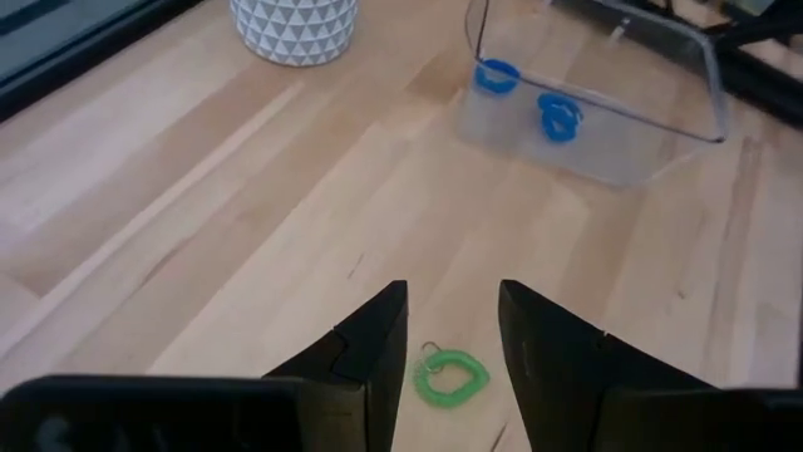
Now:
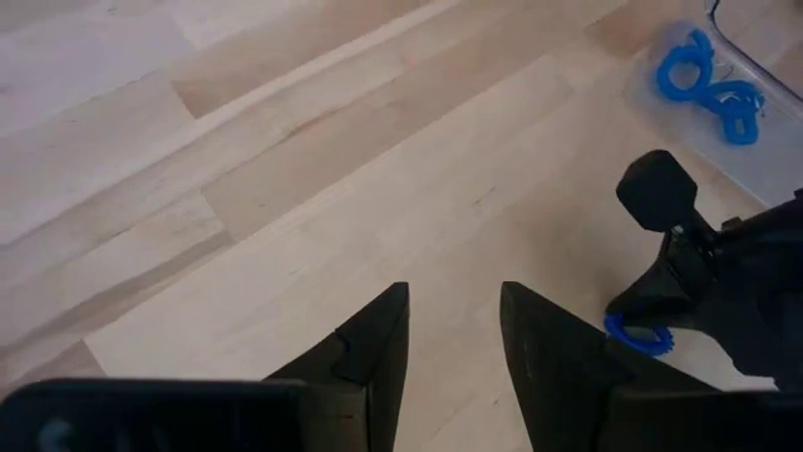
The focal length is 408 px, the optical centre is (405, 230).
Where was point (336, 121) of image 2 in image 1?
[192, 247]
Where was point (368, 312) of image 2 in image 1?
on the gripper
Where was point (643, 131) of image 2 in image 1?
[482, 157]
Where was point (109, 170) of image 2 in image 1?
out of view
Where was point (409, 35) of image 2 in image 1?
[244, 148]
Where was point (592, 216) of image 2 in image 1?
[463, 246]
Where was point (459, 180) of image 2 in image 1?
[328, 259]
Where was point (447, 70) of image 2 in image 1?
[288, 166]
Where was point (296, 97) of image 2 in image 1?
[146, 239]
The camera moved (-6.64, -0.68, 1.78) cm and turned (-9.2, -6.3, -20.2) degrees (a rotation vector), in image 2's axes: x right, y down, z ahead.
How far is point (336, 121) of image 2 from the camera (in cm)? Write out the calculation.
Same point in image 1: (192, 247)
Lens distortion: small
Corrected for the turn = (192, 247) rotated by (9.2, 6.3, 20.2) degrees = (260, 118)
Disparity in x = 260 - 336 = -76 px
Pixels from centre = 260 - 405 = -145 px
Depth = (focal length * move right - pixels from centre * move ahead) / disparity = (408 * (-6.64) - (-145) * 1.78) / (-76) = (-2709.12 - (-258.1)) / (-76) = -2451.02 / (-76) = 32.3 cm
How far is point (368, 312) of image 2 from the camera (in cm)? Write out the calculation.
Same point in image 1: it moves with the camera, so can't triangulate
Depth ~ 8.5 cm
